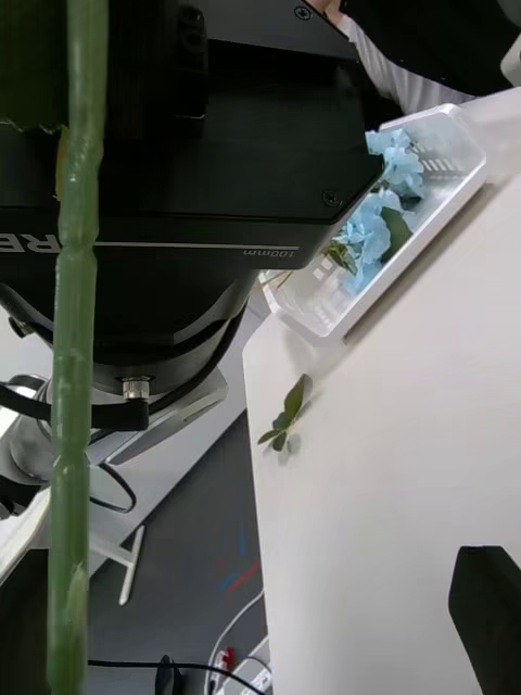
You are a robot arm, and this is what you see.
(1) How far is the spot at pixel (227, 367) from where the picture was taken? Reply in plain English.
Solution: The spot at pixel (227, 367) sits about 106.6 inches away.
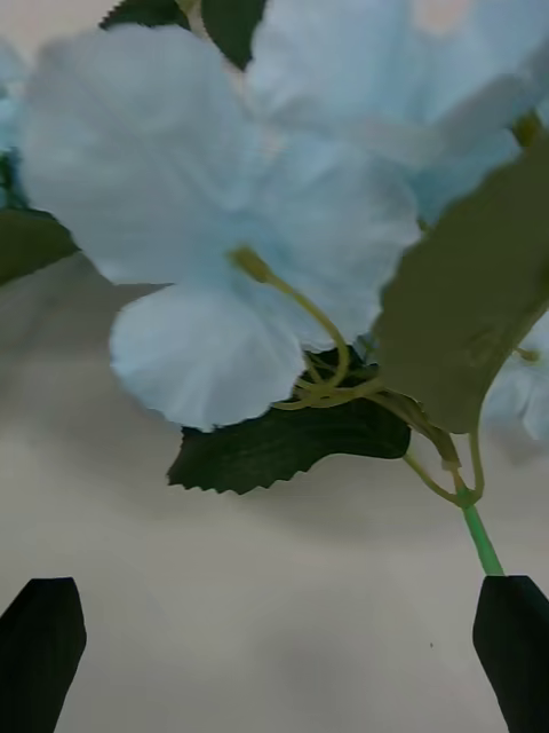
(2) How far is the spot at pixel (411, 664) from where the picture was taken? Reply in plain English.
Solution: The spot at pixel (411, 664) sits about 6.2 inches away.
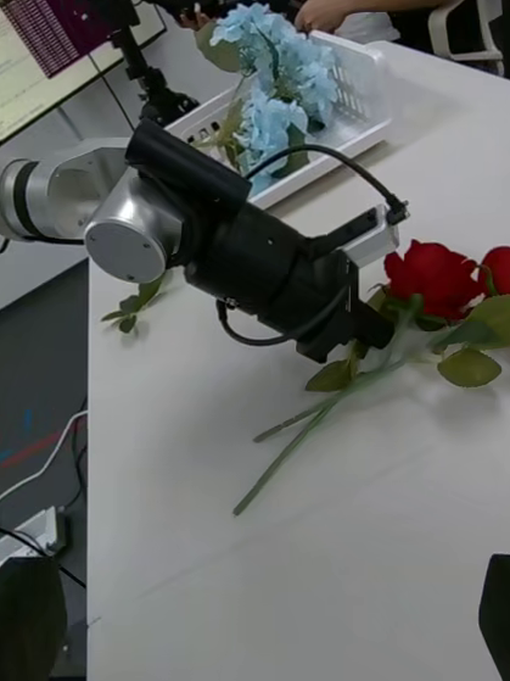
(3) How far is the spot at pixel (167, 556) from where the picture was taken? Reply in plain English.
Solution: The spot at pixel (167, 556) sits about 16.9 inches away.
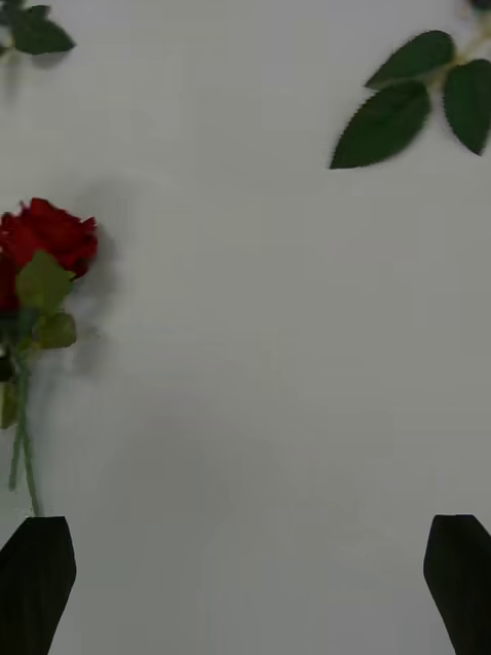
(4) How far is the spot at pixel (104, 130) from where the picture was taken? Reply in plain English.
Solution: The spot at pixel (104, 130) sits about 15.5 inches away.
